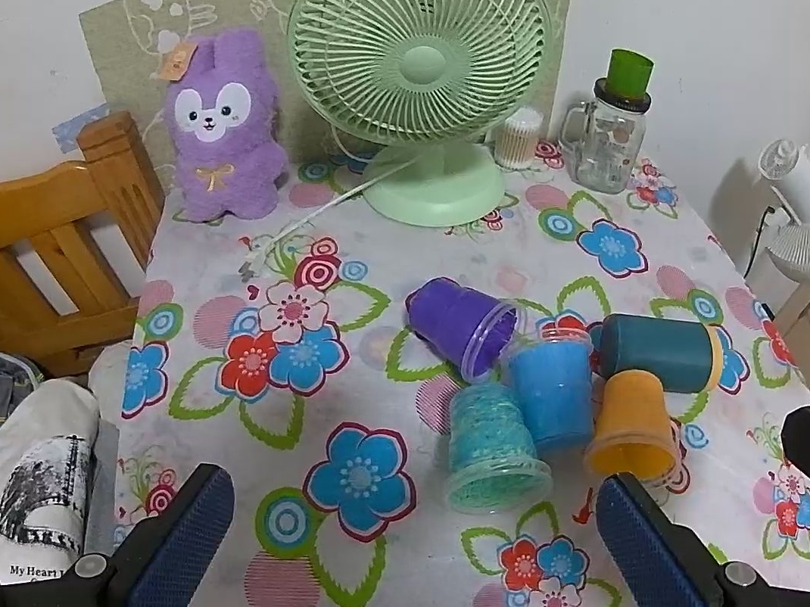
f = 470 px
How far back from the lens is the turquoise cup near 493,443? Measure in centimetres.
29.8 centimetres.

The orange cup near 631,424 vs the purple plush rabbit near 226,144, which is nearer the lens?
The orange cup.

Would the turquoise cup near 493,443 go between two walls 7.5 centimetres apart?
Yes.

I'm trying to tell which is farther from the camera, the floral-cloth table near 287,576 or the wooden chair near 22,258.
The wooden chair.

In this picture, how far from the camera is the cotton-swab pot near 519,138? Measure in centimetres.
54.3 centimetres.

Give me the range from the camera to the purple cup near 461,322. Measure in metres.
0.362 metres.

